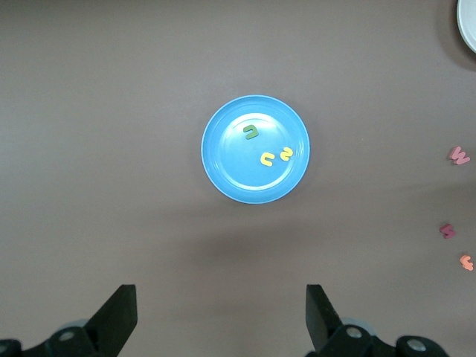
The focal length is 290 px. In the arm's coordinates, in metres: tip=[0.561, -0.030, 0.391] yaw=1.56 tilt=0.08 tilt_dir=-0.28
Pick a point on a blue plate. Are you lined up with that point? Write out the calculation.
Blue plate: pixel (247, 176)
Going straight down, the gripper lands at: (239, 180)
Gap right in the image ≈ 0.015 m
Gap up in the image ≈ 0.006 m
Image right, in the arm's axes = (cos(yaw), sin(yaw)) = (cos(1.56), sin(1.56)) = (0.011, 1.000)
Image up, in the arm's axes = (-sin(yaw), cos(yaw)) = (-1.000, 0.011)
Move = gap right × image right + gap up × image up = 0.015 × (0.011, 1.000) + 0.006 × (-1.000, 0.011) = (-0.006, 0.015) m
Target = tip + move = (0.561, -0.030) + (-0.006, 0.015) = (0.555, -0.015) m
Distance to move = √((-0.006)² + 0.015²) = 0.016 m
Lined up (within 0.02 m)? 0.016 < 0.02, so yes
